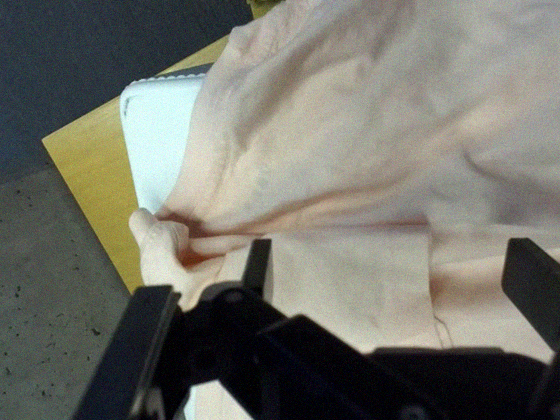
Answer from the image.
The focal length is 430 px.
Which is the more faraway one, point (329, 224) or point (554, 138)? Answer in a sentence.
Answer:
Between point (329, 224) and point (554, 138), the object deeper in the scene is point (329, 224).
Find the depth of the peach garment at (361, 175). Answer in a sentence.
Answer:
Judging by eye, the peach garment at (361, 175) is 209mm from the camera.
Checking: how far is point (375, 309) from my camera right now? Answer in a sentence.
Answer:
Relative to the camera, point (375, 309) sits at a depth of 218mm.
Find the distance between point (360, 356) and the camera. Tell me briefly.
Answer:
From the viewpoint of this photo, point (360, 356) is 84mm away.
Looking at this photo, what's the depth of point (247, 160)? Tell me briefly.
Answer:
Looking through the camera, point (247, 160) is about 228mm away.
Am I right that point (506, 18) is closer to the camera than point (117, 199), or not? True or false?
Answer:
True
